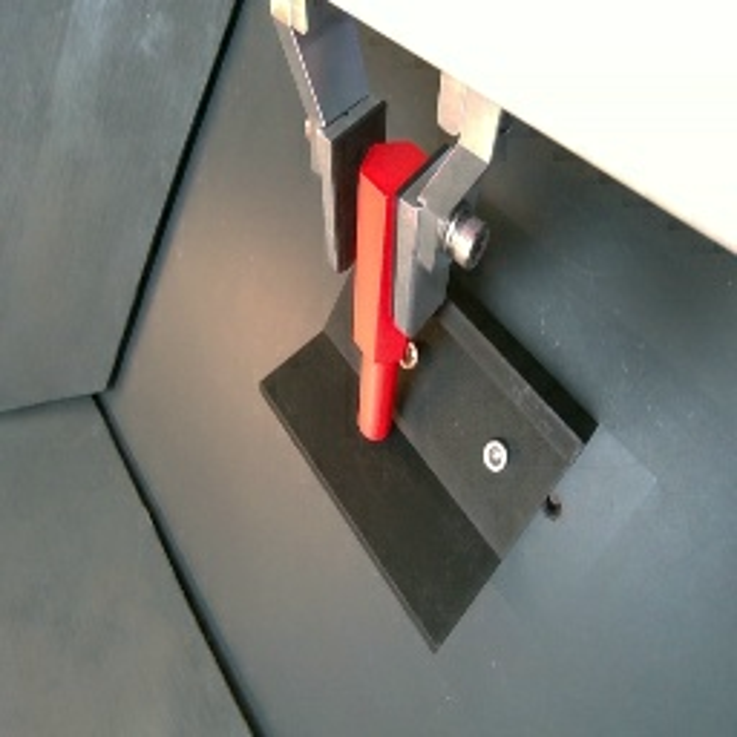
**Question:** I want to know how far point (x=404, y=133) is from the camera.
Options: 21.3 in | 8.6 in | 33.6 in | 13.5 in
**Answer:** 8.6 in

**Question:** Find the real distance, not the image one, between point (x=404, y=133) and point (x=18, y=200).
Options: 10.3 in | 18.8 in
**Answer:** 10.3 in

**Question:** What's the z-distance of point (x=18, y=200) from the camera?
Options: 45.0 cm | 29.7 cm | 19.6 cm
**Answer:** 29.7 cm

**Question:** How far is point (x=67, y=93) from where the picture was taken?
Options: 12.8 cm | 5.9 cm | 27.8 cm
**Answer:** 27.8 cm

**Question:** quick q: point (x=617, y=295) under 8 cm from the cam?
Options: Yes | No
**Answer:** No

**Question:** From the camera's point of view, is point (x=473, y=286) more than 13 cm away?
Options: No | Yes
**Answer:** Yes

